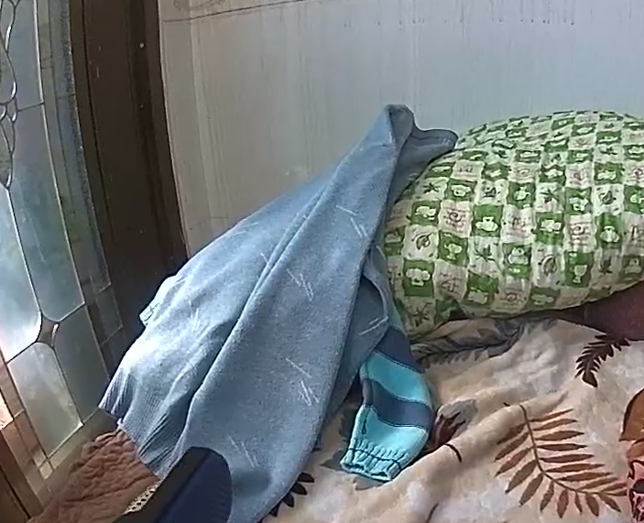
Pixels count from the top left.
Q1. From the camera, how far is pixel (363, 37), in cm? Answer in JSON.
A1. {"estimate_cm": 102.2}

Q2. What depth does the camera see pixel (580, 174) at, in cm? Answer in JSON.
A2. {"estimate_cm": 66.0}

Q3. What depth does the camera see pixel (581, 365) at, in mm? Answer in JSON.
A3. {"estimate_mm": 618}

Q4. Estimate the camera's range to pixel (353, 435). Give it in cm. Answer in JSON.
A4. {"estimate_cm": 55.0}

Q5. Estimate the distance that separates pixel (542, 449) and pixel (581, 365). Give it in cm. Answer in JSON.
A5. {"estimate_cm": 15.7}

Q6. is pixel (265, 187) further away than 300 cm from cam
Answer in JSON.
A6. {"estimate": false}

